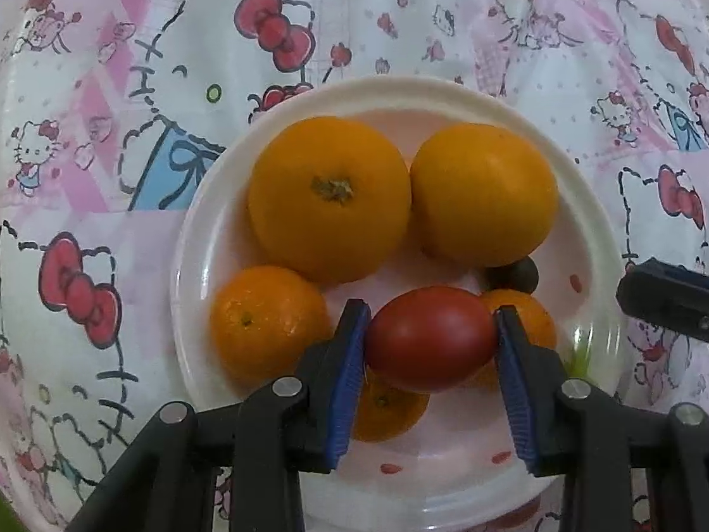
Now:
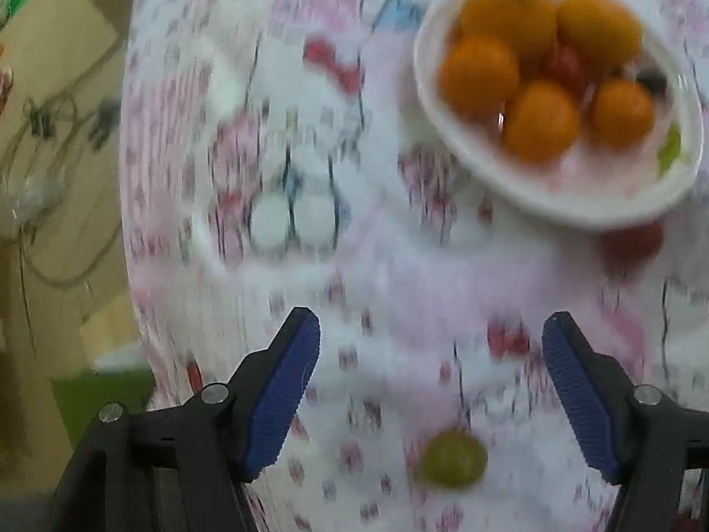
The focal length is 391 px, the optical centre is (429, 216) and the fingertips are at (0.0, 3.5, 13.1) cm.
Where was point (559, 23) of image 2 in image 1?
[416, 194]
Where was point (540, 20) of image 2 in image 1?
[379, 207]
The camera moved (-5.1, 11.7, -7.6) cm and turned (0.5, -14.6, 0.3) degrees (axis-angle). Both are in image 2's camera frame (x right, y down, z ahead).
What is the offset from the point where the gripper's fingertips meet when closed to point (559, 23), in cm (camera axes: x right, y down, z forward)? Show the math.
Same point in image 1: (416, 194)
Lens distortion: too large to triangulate
Depth by eye ≈ 21.7 cm
Right of the camera ≈ 8.3 cm
Down from the camera ≈ -12.2 cm
From the fingertips = (right, down, depth) - fingertips = (8.3, -12.2, 21.7) - (0.0, 3.5, 13.1) = (8.3, -15.7, 8.6) cm
Between the fingers? no
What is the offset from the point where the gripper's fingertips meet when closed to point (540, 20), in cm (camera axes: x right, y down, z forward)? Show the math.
Same point in image 1: (379, 207)
Lens distortion: too large to triangulate
Depth by eye ≈ 20.3 cm
Right of the camera ≈ 6.5 cm
Down from the camera ≈ -11.5 cm
From the fingertips = (right, down, depth) - fingertips = (6.5, -11.5, 20.3) - (0.0, 3.5, 13.1) = (6.5, -15.0, 7.2) cm
Between the fingers? no
